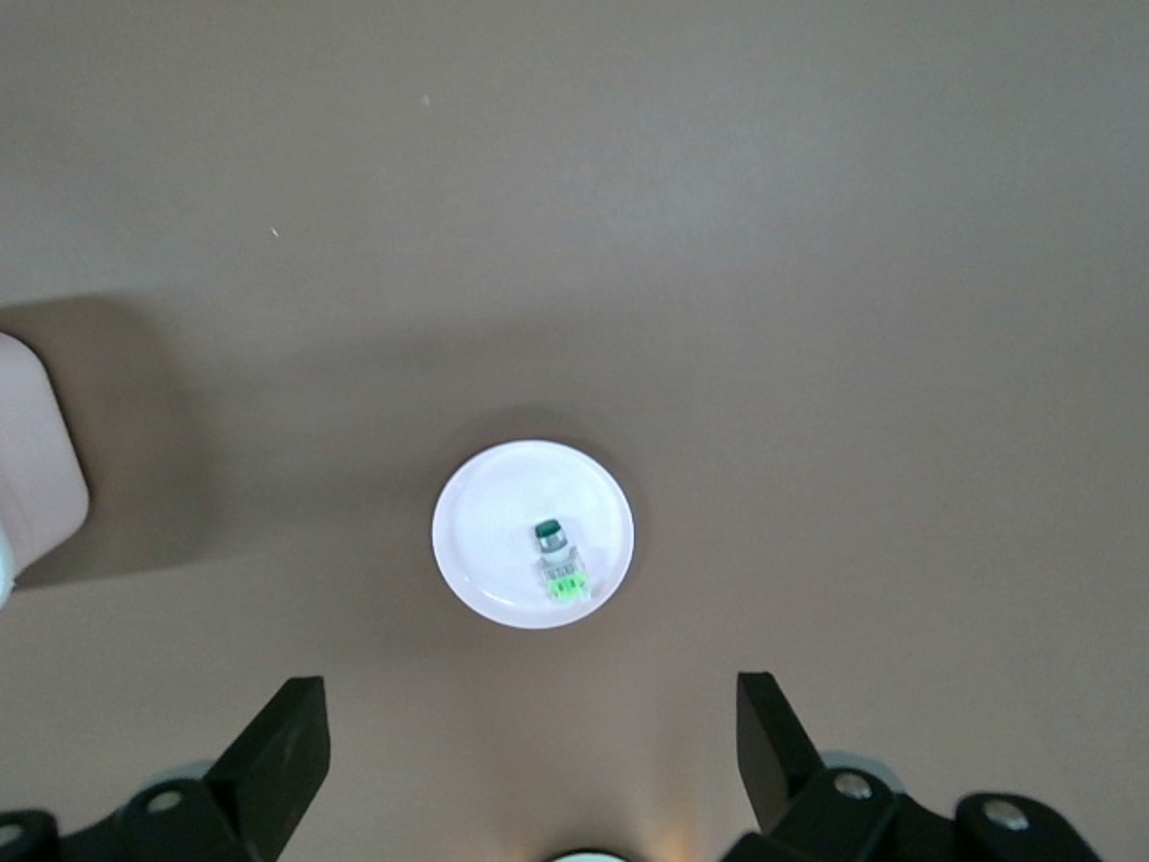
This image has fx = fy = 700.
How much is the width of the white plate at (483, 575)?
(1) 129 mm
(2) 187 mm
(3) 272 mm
2
